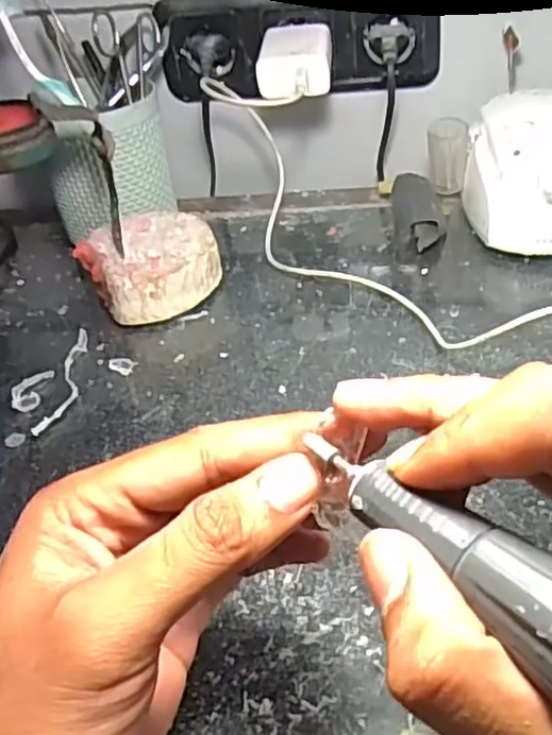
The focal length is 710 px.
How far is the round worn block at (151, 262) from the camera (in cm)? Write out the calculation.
Opposite edges: (73, 257), (220, 257)
Physical span ≈ 10.3 cm
Span in the image = 220 − 73 = 147 px
Depth = focal length × physical span ÷ span in the image = 710 × 10.3 ÷ 147 = 49.7 cm
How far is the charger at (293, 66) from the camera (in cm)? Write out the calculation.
Opposite edges: (256, 62), (332, 62)
Physical span ≈ 5.7 cm
Span in the image = 332 − 256 = 76 px
Depth = focal length × physical span ÷ span in the image = 710 × 5.7 ÷ 76 = 53.2 cm
